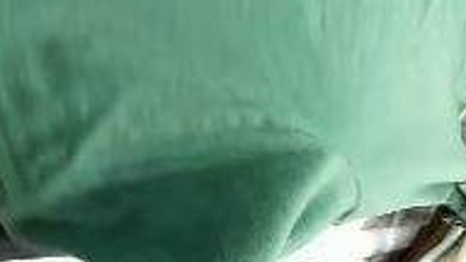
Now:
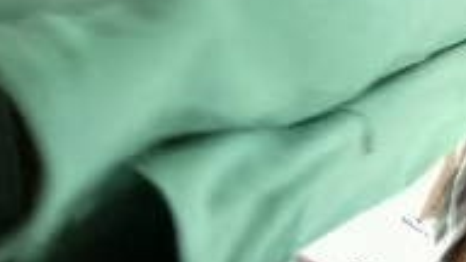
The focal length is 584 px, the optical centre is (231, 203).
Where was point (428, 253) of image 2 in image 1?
[379, 241]
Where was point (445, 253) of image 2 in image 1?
[387, 259]
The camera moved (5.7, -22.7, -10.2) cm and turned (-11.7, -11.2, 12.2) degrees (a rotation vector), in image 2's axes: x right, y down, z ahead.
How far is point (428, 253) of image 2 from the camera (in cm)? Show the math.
Match in image 1: (379, 241)
Lens distortion: small
Without the rotation = (379, 241) rotated by (11.7, 11.2, -12.2) degrees = (503, 72)
Disparity in y = 72 - 253 = -181 px
Pixels from centre = 72 - 203 = -131 px
Depth = (focal length * move down - pixels from centre * move ahead) / disparity = (584 * (-22.7) - (-131) * (-10.2)) / (-181) = (-13256.8 - 1336.2) / (-181) = -14593 / (-181) = 80.6 cm
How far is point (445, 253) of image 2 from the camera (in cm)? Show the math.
Match in image 1: (387, 259)
Lens distortion: small
Without the rotation = (387, 259) rotated by (11.7, 11.2, -12.2) degrees = (515, 89)
Disparity in y = 89 - 253 = -164 px
Pixels from centre = 89 - 203 = -114 px
Depth = (focal length * move down - pixels from centre * move ahead) / disparity = (584 * (-22.7) - (-114) * (-10.2)) / (-164) = (-13256.8 - 1162.8) / (-164) = -14419.6 / (-164) = 87.9 cm
